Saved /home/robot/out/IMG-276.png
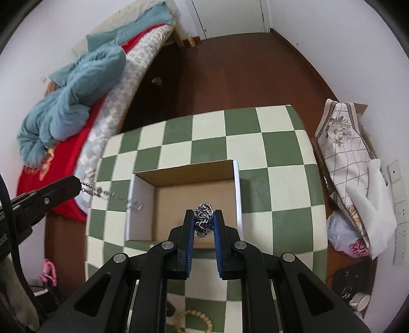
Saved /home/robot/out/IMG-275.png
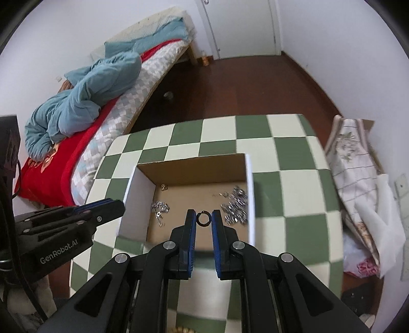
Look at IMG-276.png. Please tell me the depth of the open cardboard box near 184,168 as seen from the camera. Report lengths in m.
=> approximately 0.249 meters
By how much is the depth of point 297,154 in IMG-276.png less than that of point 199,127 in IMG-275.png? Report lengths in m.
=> 0.093 meters
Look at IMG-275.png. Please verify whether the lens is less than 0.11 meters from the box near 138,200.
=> no
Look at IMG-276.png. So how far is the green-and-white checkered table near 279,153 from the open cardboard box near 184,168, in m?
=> approximately 0.183 meters
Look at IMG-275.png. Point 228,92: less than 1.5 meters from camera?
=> yes
